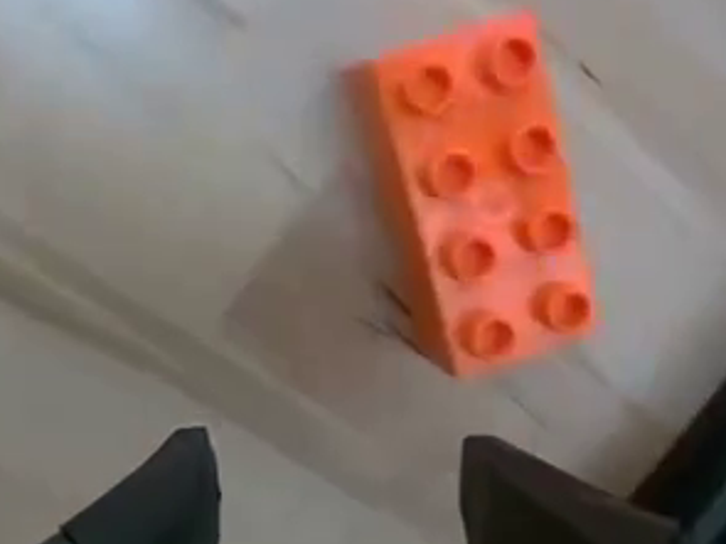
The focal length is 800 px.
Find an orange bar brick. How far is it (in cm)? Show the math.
Pixel: (454, 92)
Edge pixels: (440, 37), (515, 361)
Size in the image = sqrt((515 - 440)^2 + (361 - 37)^2) = 333 px
Actual size: about 6.5 cm
Distance from the camera = focal length * actual size / size in the image = 800 * 6.5 / 333 = 15.6 cm
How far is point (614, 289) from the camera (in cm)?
18.3
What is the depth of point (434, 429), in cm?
18.2
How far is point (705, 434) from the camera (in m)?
0.190
